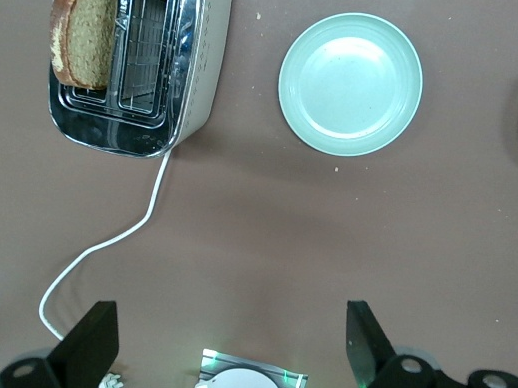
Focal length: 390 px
The TCP must translate sideways to align with the slice @ (85, 5), by 15 centimetres left.
Seen from the wrist camera, the slice @ (85, 5) sits off the gripper axis vertically, at 19 centimetres up.
The remaining forward travel before the fingers are even with the slice @ (85, 5) is 22 centimetres.
